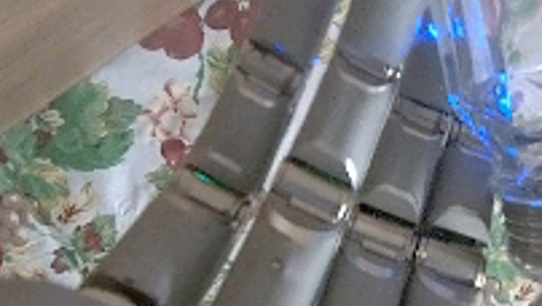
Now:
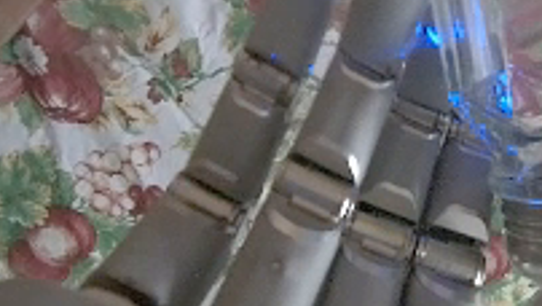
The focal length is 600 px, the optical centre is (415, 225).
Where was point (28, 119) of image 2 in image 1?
out of view
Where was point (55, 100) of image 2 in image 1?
out of view
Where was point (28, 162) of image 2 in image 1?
out of view
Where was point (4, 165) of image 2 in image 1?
out of view
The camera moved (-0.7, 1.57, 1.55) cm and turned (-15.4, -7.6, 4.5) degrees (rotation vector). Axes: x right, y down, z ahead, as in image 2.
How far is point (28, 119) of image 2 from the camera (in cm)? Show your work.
Match in image 1: out of view, so can't triangulate
Depth ~ 54.6 cm
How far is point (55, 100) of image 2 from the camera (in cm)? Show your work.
Match in image 1: out of view, so can't triangulate
Depth ~ 54.0 cm
